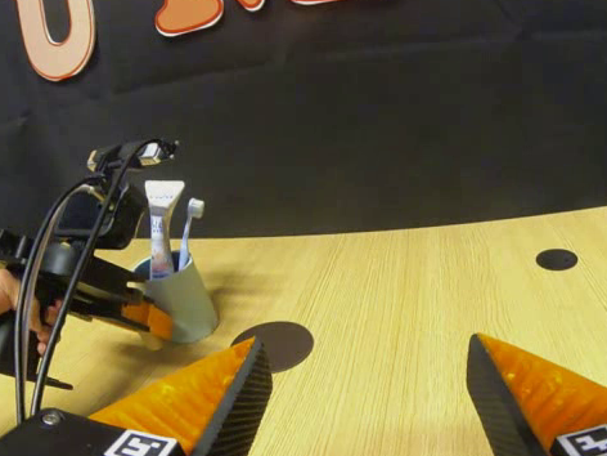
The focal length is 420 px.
spatial distance the coaster at pixel (x=280, y=343) to the cup at pixel (x=178, y=298) (inches): 4.9
the coaster at pixel (x=280, y=343) distance from viewpoint (inches): 16.9
excess range of the surface at (x=67, y=36) relative to the cup at pixel (x=178, y=298) (inches): 5.8
the surface at (x=391, y=168) vs the surface at (x=324, y=331) nearer camera: surface at (x=324, y=331)
the surface at (x=380, y=199) distance to camera (inches): 23.8
